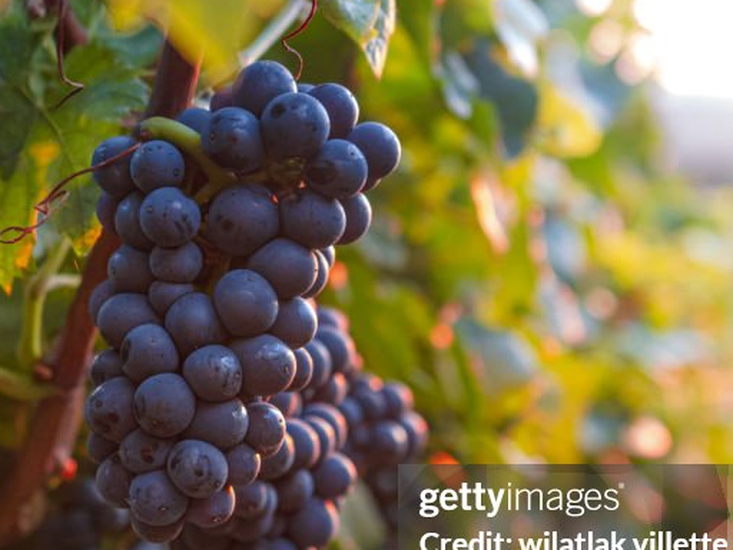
Give me the range from the camera to the grape bunch @ (218, 287).
Options: 397 mm | 240 mm
397 mm
Need to know the nearer one: pixel (295, 198) or the brown vine stem @ (73, 354).
Options: the brown vine stem @ (73, 354) | pixel (295, 198)
pixel (295, 198)
depth check: pixel (66, 516) beyond the green grape leaf @ (53, 162)?
Options: Yes | No
Yes
